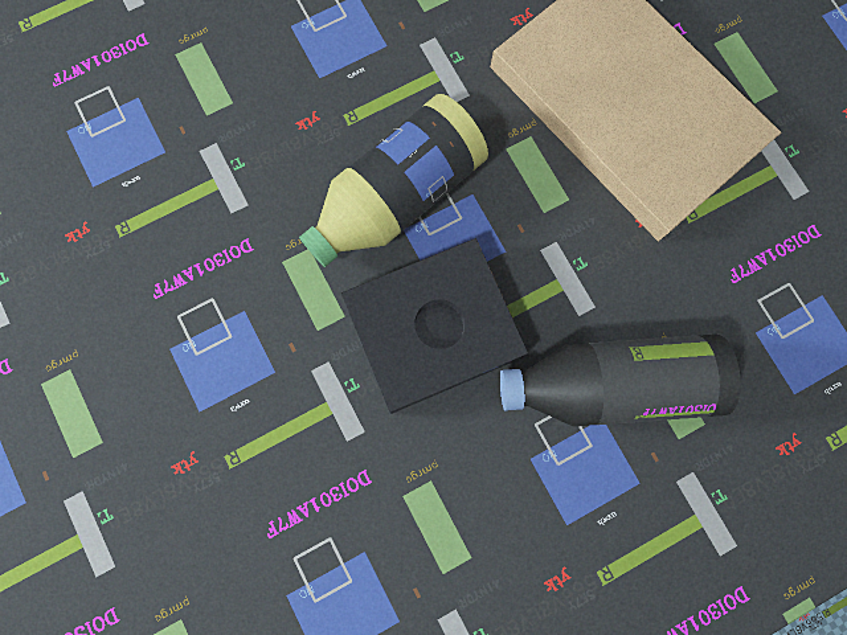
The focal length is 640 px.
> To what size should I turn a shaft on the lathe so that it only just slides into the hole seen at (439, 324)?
3.8 cm
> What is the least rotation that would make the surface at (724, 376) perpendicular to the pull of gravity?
6 deg
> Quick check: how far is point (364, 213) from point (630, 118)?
23.5 cm
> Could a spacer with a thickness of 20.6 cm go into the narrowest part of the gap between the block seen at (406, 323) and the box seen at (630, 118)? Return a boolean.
false
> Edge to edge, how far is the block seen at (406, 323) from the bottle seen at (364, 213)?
2.2 cm
